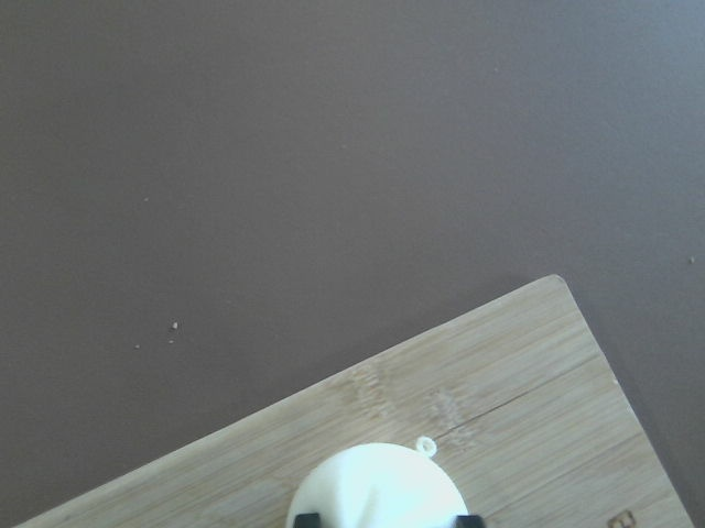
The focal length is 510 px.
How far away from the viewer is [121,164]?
0.20 m

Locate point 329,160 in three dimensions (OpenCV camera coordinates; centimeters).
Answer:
(-1.0, -4.4, 21.2)

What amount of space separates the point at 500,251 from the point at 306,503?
4.82 inches

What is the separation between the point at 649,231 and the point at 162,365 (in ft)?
0.68

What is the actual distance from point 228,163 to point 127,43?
0.223 ft

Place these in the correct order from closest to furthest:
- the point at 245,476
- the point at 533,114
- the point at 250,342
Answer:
the point at 245,476 → the point at 250,342 → the point at 533,114

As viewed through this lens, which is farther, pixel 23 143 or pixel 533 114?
pixel 533 114

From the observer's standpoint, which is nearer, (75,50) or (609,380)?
(609,380)

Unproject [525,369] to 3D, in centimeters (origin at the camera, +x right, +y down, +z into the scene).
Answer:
(6.3, 3.8, 18.8)

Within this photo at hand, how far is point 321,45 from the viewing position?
8.73 inches

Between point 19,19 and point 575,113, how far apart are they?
24.1cm

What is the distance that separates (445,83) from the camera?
224 millimetres

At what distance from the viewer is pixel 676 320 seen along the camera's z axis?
212mm

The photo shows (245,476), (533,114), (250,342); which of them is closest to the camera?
(245,476)

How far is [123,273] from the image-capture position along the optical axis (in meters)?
0.20

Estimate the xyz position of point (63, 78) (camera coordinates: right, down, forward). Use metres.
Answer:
(-0.118, -0.077, 0.209)

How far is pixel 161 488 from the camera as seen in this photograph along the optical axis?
0.561 ft

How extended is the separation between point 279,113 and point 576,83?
133mm

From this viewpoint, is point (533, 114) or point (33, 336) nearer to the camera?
point (33, 336)

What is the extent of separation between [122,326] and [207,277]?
1.41 inches

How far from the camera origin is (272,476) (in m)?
0.17

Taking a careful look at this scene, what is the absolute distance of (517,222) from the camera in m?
0.21

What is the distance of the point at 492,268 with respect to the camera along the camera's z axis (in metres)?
0.21
